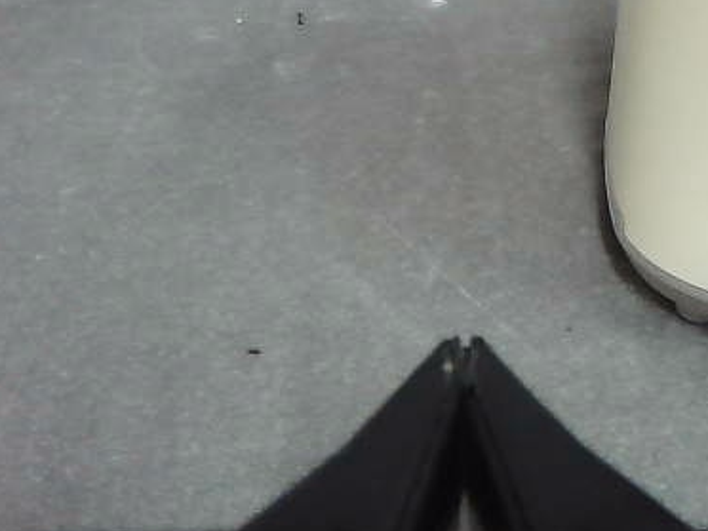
**Work out which of the point at 58,75 and the point at 233,410 is closer to the camera.**
point at 233,410

**I'd like the distance from the camera to the point at 4,73. Report lengths in m. A rough figure will do. Leave out the unit.**
0.45

**The point at 404,396 or the point at 29,368, farther from camera?**
point at 29,368

**Find the distance between the point at 94,223 and the camera. Report lengths in m. A rough figure will do. Leave out the unit.**
0.34

**What's the length of the vector from the point at 94,223 to the point at 58,75 (m)? A rough figure will do. Leave out the unit.**
0.13

**Say the depth of the point at 381,341. Report lengths in m. A rough figure will do. Leave out the unit.**
0.28

**What distance is there between the point at 381,341 and the point at 404,396 (m)? A rough figure will do. Leave out the unit.**
0.17

